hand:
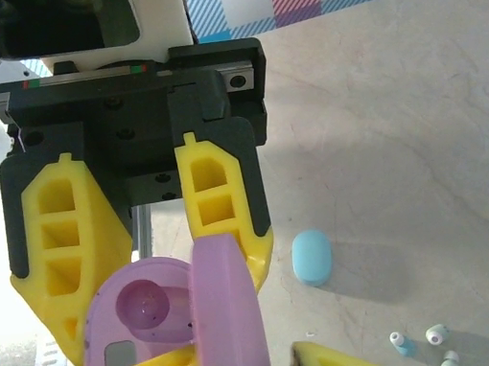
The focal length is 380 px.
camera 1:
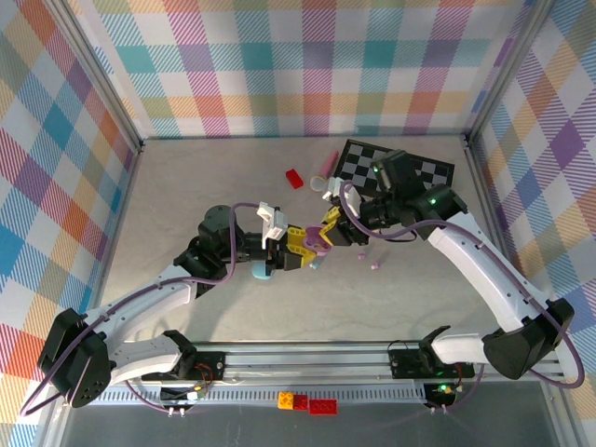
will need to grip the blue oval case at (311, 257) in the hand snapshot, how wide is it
approximately 0.042 m
